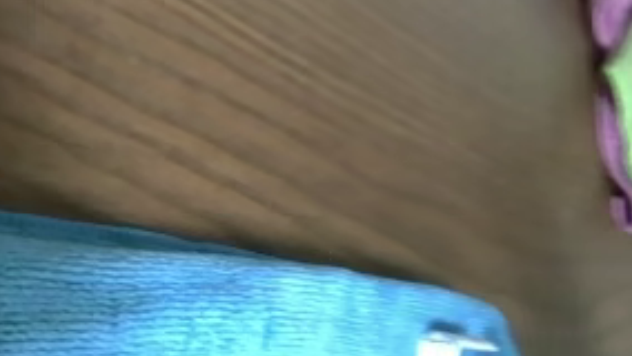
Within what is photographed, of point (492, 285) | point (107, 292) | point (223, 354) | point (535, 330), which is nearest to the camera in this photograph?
point (107, 292)

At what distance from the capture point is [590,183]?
0.51 meters

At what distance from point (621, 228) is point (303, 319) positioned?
1.264 ft

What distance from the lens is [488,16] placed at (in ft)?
1.38

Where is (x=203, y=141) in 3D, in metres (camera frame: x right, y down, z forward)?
(-0.036, -0.012, 0.232)

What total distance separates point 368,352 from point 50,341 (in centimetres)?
12.8

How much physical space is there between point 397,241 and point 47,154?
171 millimetres

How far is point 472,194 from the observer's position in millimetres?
375

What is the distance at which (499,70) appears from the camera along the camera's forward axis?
42.1 cm

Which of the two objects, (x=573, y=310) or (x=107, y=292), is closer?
(x=107, y=292)

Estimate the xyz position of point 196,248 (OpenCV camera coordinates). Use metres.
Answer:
(-0.037, 0.021, 0.219)

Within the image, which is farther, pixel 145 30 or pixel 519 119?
pixel 519 119

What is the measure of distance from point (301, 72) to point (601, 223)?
310 mm

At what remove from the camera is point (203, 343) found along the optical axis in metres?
0.19

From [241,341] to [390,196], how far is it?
0.13m

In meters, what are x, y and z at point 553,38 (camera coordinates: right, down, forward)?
(0.140, -0.083, 0.490)

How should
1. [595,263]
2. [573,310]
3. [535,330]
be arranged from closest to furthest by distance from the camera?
1. [535,330]
2. [573,310]
3. [595,263]

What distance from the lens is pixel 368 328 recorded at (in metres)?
0.25

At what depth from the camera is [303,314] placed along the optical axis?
22.2cm

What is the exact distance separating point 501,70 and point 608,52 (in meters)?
0.16

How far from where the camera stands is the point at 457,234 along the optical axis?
1.172ft

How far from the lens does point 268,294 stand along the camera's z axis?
20.9cm

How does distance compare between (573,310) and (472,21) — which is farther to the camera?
(573,310)
